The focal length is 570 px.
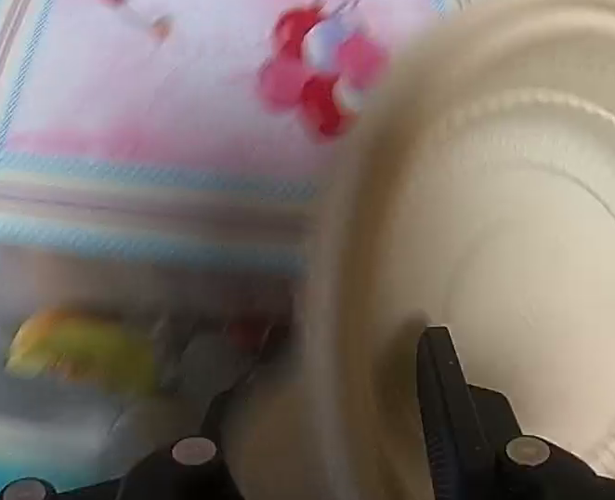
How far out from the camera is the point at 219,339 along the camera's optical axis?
13.0 cm

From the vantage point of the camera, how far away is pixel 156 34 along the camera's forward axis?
0.152 m

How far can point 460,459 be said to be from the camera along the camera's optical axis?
0.253 ft

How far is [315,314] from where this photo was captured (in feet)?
0.288

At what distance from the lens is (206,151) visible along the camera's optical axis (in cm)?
14.4

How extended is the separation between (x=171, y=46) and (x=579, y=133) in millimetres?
113

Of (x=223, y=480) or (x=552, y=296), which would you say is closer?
(x=223, y=480)

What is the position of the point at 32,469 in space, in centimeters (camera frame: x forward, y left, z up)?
(11.4, 6.3, -5.1)

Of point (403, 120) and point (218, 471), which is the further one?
point (403, 120)

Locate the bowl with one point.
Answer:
(559, 235)

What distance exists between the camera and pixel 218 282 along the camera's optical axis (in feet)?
0.440

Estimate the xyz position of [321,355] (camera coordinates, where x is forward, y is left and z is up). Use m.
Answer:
(0.085, -0.002, -0.016)

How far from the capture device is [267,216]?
141 mm

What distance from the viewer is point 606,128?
131 mm

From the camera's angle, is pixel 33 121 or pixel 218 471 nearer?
pixel 218 471

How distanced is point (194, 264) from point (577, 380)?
0.325 feet

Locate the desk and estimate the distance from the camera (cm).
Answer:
(197, 12), 15.7 cm

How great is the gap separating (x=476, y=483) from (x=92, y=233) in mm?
102

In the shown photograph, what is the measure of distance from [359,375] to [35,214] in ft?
0.300
